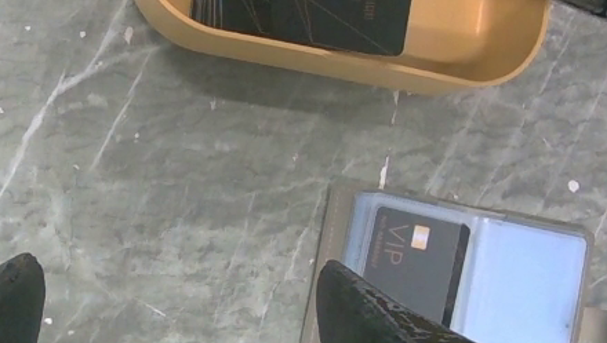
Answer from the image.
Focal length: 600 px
[request] Give the depth of the point at 315,205 relative to the camera. Measure in cm. Reply in plain English.
[reply] The depth at the point at 315,205 is 29.4cm.
[request] Which of the point at 33,17 or the point at 589,146 is the shorter distance from the camera? Reply in plain English.
[reply] Comparing how far the point at 33,17 and the point at 589,146 are from the camera, the nearer is the point at 33,17.
[request] Checking: how far is the point at 144,285 from my camera right now, in cm? Reply in plain English.
[reply] The camera is separated from the point at 144,285 by 25.9cm.
[request] How far away does the point at 186,238 sit from the point where this was shot, in cm? Reply in plain English.
[reply] The range from the camera to the point at 186,238 is 26.7cm.
